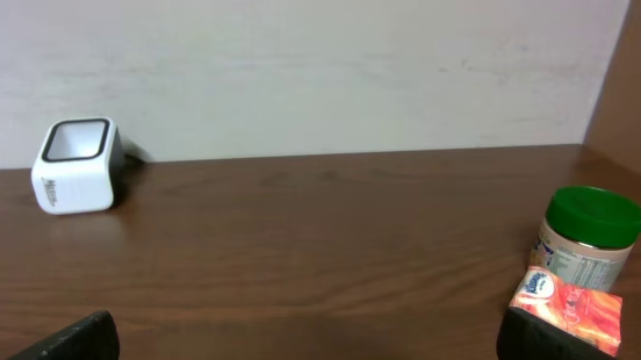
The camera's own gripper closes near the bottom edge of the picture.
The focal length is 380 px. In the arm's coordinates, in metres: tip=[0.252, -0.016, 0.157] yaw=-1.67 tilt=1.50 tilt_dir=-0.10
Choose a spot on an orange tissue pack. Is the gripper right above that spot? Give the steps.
Orange tissue pack: pixel (581, 309)
Spot straight below the gripper: below the image
Error right in the image ≈ 0.213 m
Error up in the image ≈ 0.155 m
Image right, in the arm's axes = (cos(yaw), sin(yaw)) = (cos(-1.67), sin(-1.67)) = (-0.099, -0.995)
Image up, in the arm's axes = (-sin(yaw), cos(yaw)) = (0.995, -0.099)
Move = error right × image right + error up × image up = 0.213 × (-0.099, -0.995) + 0.155 × (0.995, -0.099) = (0.133, -0.227) m
Goal = tip + move = (0.252, -0.016) + (0.133, -0.227) = (0.385, -0.243) m
Length of the move = √(0.133² + (-0.227)²) = 0.263 m
Lined up (within 0.02 m)? 0.263 ≥ 0.02, so no
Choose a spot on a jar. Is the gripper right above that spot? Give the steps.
Jar: pixel (593, 220)
Spot straight below the gripper: below the image
Error right in the image ≈ 0.231 m
Error up in the image ≈ 0.197 m
Image right, in the arm's axes = (cos(yaw), sin(yaw)) = (cos(-1.67), sin(-1.67)) = (-0.099, -0.995)
Image up, in the arm's axes = (-sin(yaw), cos(yaw)) = (0.995, -0.099)
Move = error right × image right + error up × image up = 0.231 × (-0.099, -0.995) + 0.197 × (0.995, -0.099) = (0.173, -0.249) m
Goal = tip + move = (0.252, -0.016) + (0.173, -0.249) = (0.425, -0.265) m
Length of the move = √(0.173² + (-0.249)²) = 0.303 m
Lined up (within 0.02 m)? 0.303 ≥ 0.02, so no
